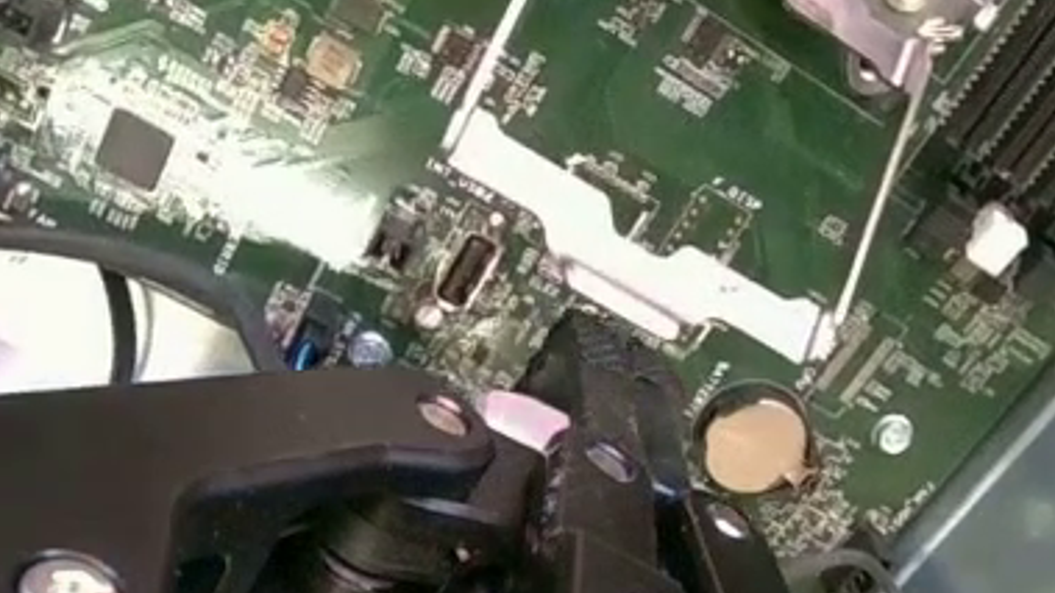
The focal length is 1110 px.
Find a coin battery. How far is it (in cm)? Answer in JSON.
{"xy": [755, 446], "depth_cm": 20.8}
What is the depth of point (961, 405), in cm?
21.1
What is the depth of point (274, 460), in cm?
9.3
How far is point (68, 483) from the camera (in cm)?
7.8
